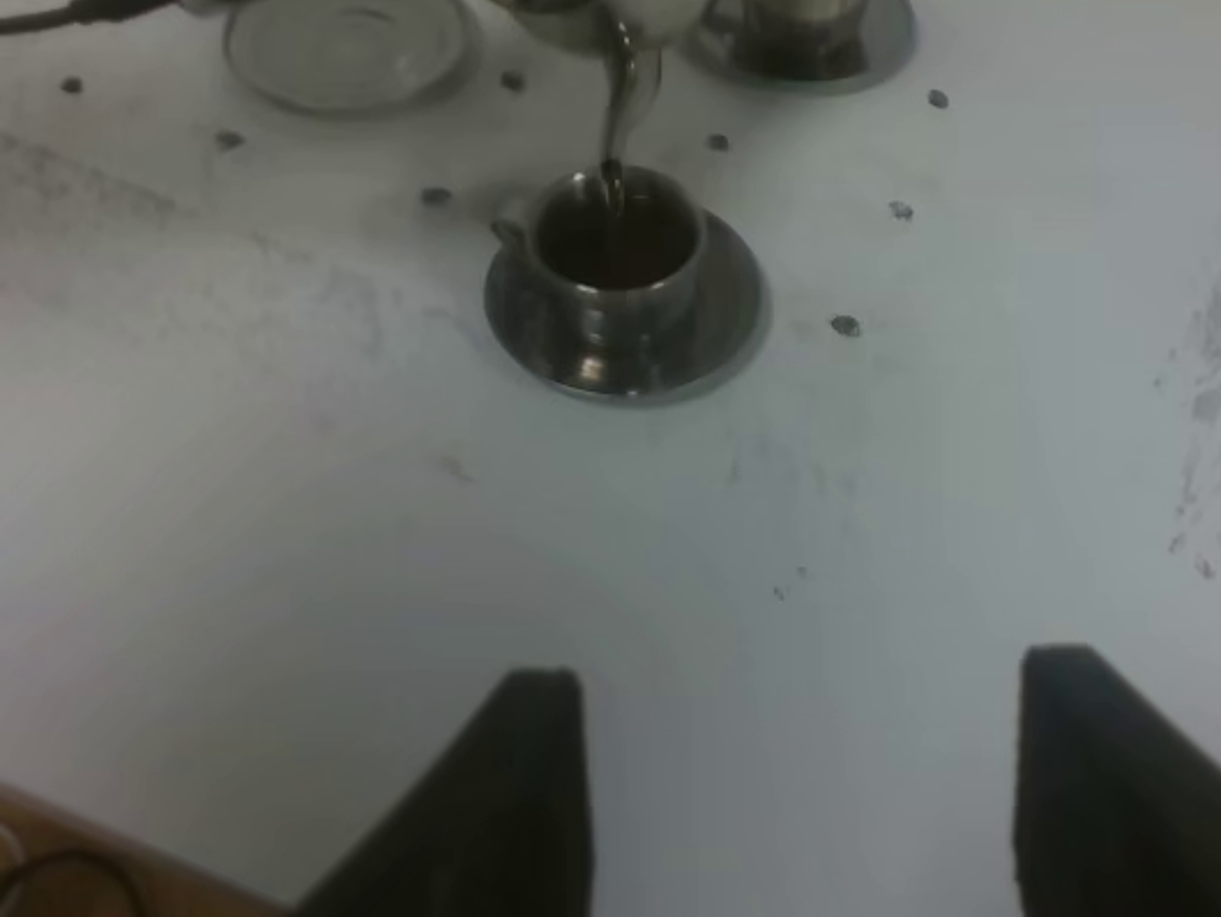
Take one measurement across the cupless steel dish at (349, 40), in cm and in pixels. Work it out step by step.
Actual size ≈ 9.9 cm
Edge pixels: (226, 65), (473, 16)
Apparent size = sqrt((473 - 226)^2 + (65 - 16)^2) = 252 px
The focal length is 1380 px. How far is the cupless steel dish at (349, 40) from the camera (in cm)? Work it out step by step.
Depth = focal length * actual size / apparent size = 1380 * 9.9 / 252 = 54.2 cm
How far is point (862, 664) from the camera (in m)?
0.398
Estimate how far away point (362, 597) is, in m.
0.404
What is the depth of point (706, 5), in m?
0.417
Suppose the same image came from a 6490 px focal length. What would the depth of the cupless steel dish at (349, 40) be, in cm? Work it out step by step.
Depth = focal length * actual size / apparent size = 6490 * 9.9 / 252 = 255.0 cm
